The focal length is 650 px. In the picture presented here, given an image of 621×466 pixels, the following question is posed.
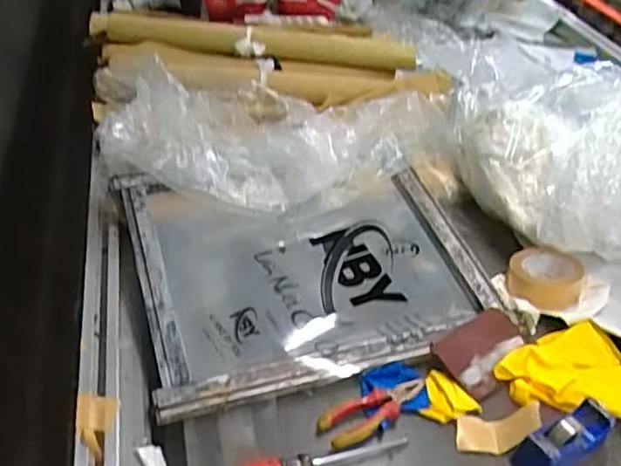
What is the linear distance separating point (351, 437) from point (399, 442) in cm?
6.2

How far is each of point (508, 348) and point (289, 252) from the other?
0.364 metres

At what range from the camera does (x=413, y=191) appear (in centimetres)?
110.7

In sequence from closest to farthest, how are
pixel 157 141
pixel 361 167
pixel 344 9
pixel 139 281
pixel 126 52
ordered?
pixel 139 281 < pixel 157 141 < pixel 361 167 < pixel 126 52 < pixel 344 9

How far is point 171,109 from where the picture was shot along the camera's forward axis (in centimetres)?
117.1

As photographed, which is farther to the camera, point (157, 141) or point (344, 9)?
point (344, 9)

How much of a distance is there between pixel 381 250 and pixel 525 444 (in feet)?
1.245

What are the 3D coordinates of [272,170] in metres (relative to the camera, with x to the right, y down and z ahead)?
(-0.064, -0.105, 1.085)

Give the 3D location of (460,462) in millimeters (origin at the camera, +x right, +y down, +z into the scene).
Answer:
(185, 283, 797)

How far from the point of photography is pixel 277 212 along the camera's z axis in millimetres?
1056

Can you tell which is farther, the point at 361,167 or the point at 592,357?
the point at 361,167

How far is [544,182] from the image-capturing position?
1.012 m

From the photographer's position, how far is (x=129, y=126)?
3.362ft

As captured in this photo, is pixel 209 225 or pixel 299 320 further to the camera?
pixel 209 225

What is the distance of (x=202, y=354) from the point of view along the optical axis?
0.881 m

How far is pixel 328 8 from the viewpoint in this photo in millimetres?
1707

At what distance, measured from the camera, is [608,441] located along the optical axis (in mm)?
828

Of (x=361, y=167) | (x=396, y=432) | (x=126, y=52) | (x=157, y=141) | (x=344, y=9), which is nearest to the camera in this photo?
(x=396, y=432)

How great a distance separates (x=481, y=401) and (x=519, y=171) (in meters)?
0.381

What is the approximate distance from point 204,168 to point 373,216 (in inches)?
11.48

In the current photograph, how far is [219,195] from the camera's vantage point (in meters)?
1.022

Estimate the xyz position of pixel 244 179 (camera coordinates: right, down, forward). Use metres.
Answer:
(-0.109, -0.089, 1.067)

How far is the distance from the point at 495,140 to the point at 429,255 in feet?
0.730
